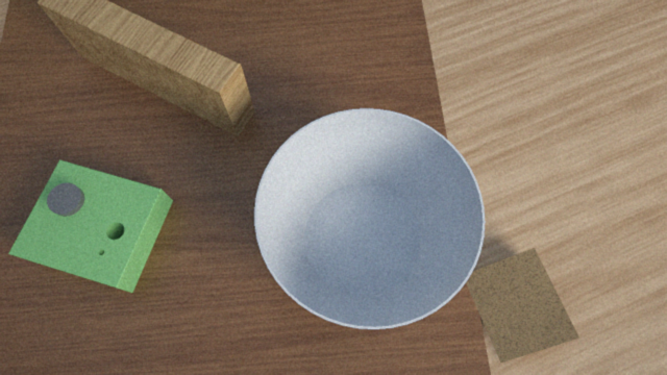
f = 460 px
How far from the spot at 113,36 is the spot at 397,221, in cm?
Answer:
25.8
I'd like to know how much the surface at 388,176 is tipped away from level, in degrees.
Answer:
60
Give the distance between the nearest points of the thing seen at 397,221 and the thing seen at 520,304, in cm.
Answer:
3.3
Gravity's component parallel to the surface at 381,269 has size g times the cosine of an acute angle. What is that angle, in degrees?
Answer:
90
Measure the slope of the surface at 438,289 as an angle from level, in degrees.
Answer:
72
